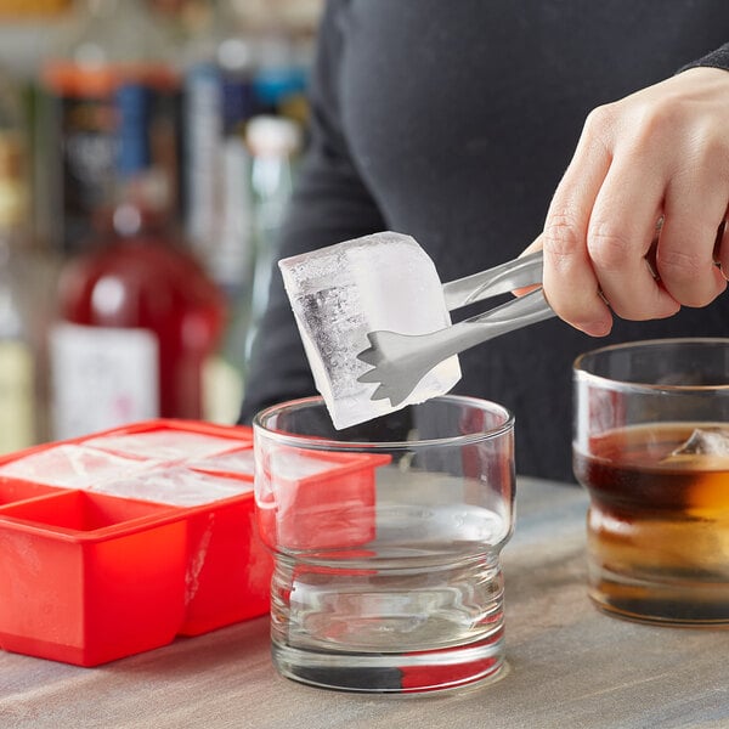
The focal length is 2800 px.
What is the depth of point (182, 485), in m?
0.935
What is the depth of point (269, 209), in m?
1.950
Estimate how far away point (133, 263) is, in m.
1.972
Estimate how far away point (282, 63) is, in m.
2.057
